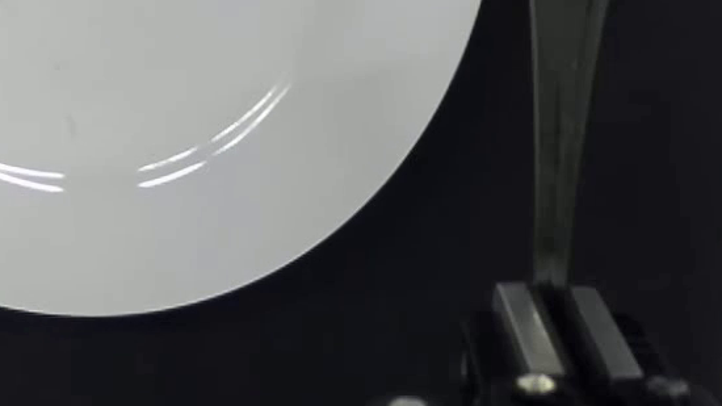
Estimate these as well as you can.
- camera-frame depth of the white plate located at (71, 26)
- roughly 26.0 cm
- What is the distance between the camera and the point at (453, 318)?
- roughly 28.4 cm
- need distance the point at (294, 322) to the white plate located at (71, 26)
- roughly 11.3 cm
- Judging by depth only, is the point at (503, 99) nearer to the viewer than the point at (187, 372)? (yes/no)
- yes
